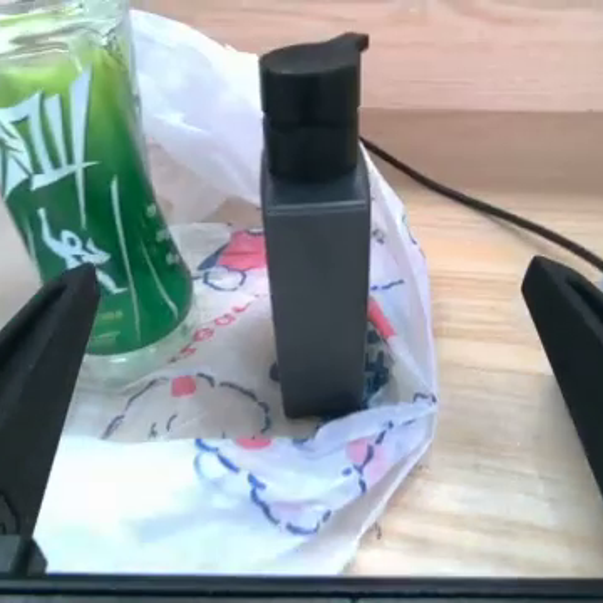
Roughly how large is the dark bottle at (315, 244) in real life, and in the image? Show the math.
True span ≈ 14.3 cm
Opposite edges: (313, 44), (317, 414)
Span in the image = √((317 − 313)² + (414 − 44)²) = 370 px
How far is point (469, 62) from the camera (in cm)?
43.4
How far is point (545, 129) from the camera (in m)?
0.431
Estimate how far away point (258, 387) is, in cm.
25.3
